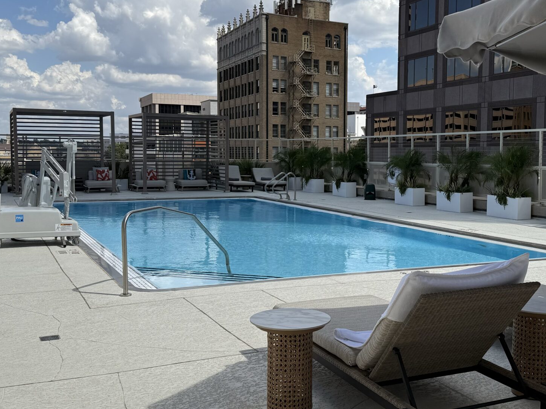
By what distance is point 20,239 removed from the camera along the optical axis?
10.3m

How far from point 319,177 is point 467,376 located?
736 inches

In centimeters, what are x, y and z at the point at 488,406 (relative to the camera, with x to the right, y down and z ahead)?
(117, 110, 349)

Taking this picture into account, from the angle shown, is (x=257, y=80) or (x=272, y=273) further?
(x=257, y=80)

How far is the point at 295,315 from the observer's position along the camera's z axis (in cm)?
353

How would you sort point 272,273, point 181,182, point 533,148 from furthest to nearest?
1. point 181,182
2. point 533,148
3. point 272,273

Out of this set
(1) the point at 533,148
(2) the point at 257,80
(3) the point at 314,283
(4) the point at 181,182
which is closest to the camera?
(3) the point at 314,283

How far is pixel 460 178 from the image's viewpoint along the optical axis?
16.3 m

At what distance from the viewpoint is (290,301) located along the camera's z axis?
19.9 feet

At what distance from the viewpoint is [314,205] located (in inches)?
683

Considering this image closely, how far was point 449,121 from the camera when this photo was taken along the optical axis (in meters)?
28.7

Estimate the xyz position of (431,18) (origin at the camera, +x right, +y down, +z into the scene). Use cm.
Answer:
(741, -866, 2968)

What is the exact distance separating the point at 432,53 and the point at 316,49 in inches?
1694

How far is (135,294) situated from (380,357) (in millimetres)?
3812

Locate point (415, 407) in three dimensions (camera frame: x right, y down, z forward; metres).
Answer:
(0.64, 0.91, 2.90)

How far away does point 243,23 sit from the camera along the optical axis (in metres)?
73.9

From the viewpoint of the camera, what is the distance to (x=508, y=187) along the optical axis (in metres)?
14.6

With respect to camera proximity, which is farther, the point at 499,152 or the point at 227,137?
the point at 227,137

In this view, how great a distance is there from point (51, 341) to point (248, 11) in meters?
71.6

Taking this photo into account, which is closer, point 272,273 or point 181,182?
point 272,273

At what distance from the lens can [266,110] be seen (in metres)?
69.0

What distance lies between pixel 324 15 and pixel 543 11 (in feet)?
239

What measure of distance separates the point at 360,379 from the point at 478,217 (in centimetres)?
1211
